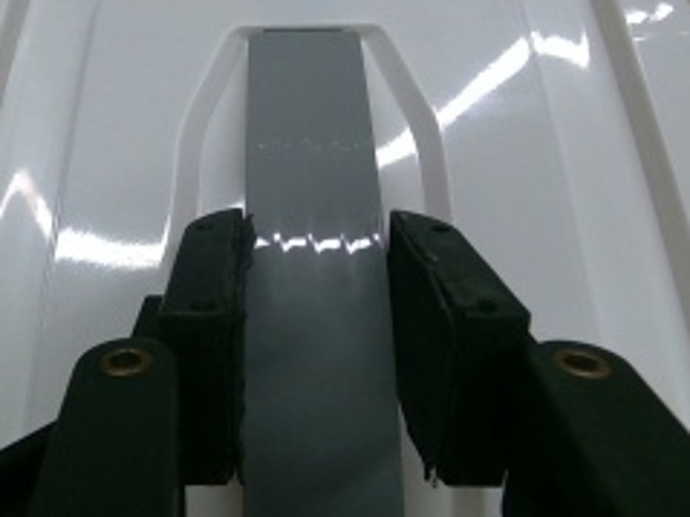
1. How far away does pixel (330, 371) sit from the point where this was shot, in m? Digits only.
0.097
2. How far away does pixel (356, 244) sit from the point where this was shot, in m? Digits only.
0.109
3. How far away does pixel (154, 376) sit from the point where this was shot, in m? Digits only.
0.066
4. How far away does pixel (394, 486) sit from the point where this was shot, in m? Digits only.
0.092
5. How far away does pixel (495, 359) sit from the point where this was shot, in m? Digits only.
0.078
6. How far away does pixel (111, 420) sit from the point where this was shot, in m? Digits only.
0.059
